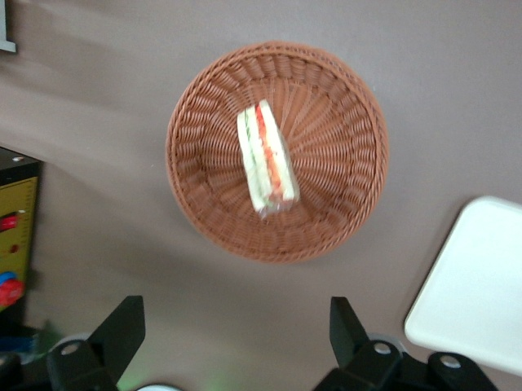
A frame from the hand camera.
To be horizontally centred in the photo, the basket at pixel (351, 195) would need to move left.
In the image, the basket at pixel (351, 195) is, relative to the sandwich, on the right.
